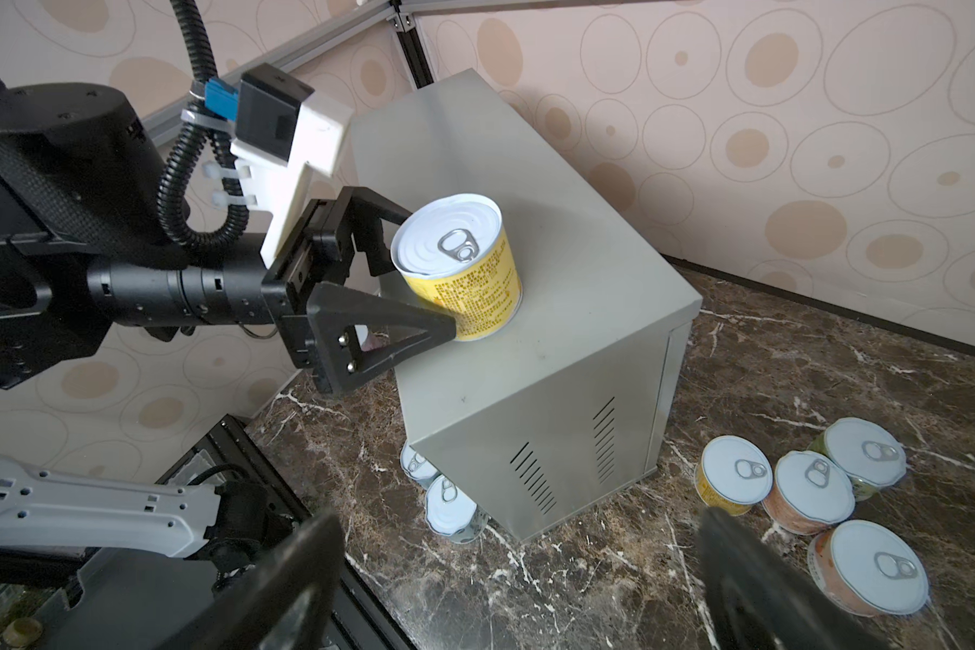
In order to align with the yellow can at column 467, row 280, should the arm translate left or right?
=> Left.
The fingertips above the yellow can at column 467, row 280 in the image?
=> No.
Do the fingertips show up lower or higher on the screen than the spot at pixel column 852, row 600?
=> Higher.
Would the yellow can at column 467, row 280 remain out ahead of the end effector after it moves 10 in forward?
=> No.
